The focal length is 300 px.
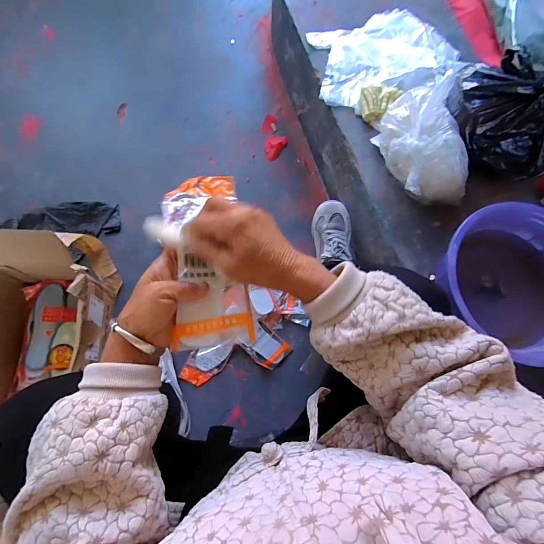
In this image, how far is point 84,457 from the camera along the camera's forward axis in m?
0.217

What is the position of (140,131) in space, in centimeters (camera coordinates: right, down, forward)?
(-37.1, -38.9, 87.2)

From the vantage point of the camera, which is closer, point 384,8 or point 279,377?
point 279,377

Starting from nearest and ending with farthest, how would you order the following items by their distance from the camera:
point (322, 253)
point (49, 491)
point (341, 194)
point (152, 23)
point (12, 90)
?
point (49, 491) → point (322, 253) → point (341, 194) → point (12, 90) → point (152, 23)

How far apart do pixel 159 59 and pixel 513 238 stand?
104.4cm

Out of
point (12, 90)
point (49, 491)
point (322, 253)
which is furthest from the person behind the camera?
point (12, 90)

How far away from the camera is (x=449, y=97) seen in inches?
27.64

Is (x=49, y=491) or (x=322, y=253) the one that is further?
(x=322, y=253)

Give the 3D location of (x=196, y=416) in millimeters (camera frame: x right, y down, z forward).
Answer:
(-174, 337, 676)

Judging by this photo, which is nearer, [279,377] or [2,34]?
[279,377]

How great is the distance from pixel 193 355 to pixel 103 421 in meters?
0.484

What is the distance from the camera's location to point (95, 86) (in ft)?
3.033

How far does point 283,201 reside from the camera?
2.761 ft

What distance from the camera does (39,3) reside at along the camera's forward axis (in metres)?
0.977

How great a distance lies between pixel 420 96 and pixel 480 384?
55.8 centimetres

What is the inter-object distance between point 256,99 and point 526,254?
78.6 cm

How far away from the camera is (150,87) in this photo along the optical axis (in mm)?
919

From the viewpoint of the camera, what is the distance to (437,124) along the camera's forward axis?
60.7 cm

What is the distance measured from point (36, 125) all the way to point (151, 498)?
104.1 centimetres

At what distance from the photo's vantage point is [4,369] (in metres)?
0.554

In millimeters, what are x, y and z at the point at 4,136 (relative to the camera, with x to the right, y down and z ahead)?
(-744, -374, 847)

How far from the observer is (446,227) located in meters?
0.676

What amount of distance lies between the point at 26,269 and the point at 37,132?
51.7cm
